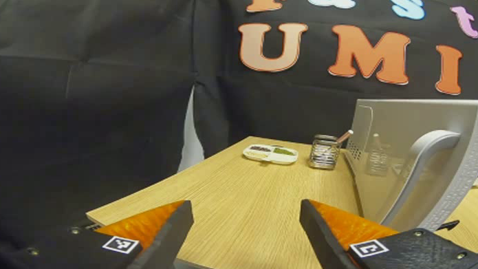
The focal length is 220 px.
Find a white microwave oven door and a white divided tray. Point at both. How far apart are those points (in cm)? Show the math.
White microwave oven door: at (422, 169), depth ≈ 17.3 cm
White divided tray: at (272, 151), depth ≈ 70.5 cm
Difference in the image plane ≈ 11.6 cm
Depth difference = 70.5 - 17.3 = 53.2 cm
Distance = √(difference in the image plane² + depth difference²) = √(11.6² + 53.2²) = 54.4 cm
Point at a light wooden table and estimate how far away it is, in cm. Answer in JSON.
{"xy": [250, 210], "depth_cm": 35.1}
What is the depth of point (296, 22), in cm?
92.5
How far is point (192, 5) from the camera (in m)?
1.11
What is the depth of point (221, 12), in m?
1.10
